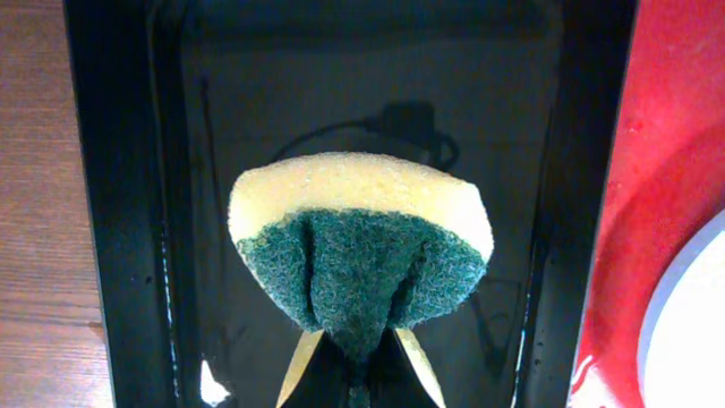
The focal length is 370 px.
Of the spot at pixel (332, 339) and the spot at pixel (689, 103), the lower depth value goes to the spot at pixel (332, 339).
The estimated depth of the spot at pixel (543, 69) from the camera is 15 centimetres.
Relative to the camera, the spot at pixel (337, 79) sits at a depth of 16 centimetres.
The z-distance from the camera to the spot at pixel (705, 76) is 15 centimetres.
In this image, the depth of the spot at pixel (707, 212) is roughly 16 centimetres.
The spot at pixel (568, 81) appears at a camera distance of 14 centimetres.
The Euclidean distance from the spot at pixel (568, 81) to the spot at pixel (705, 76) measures 6 centimetres.
